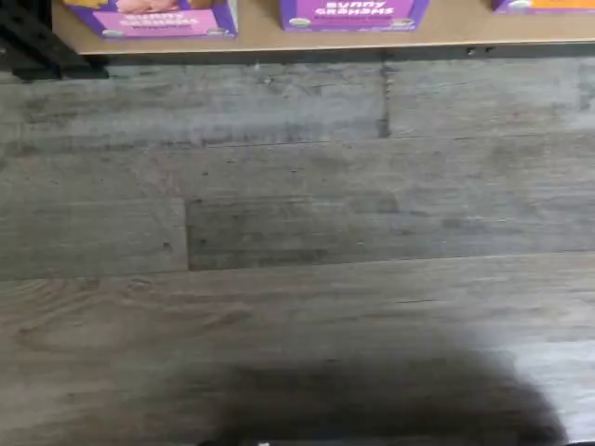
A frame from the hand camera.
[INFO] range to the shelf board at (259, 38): 0.583 m
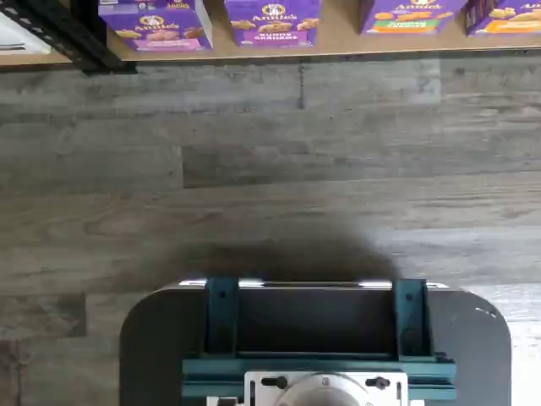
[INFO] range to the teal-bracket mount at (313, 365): 0.572 m
